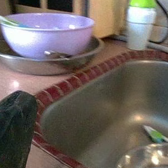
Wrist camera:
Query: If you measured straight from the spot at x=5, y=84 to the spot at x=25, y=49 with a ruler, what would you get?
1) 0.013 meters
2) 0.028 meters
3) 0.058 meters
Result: 3
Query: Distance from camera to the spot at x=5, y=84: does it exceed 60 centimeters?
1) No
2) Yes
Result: 1
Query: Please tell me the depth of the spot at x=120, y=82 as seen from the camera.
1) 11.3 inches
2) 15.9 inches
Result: 2
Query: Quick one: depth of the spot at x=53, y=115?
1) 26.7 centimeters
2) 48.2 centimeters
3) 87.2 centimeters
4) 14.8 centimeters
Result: 1
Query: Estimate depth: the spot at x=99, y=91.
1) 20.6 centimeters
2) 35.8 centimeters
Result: 2
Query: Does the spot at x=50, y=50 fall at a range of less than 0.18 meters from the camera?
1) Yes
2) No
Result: 2
